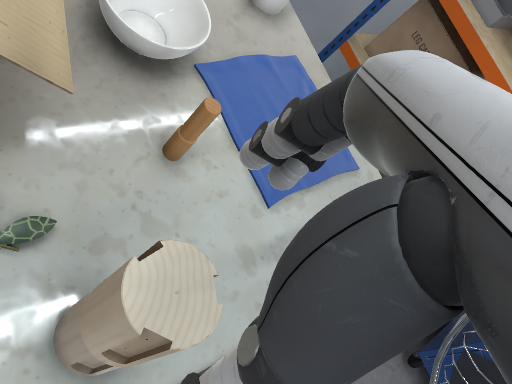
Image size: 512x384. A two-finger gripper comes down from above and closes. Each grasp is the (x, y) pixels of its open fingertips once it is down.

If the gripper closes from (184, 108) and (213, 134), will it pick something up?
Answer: Yes

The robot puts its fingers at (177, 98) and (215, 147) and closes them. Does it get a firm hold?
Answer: Yes

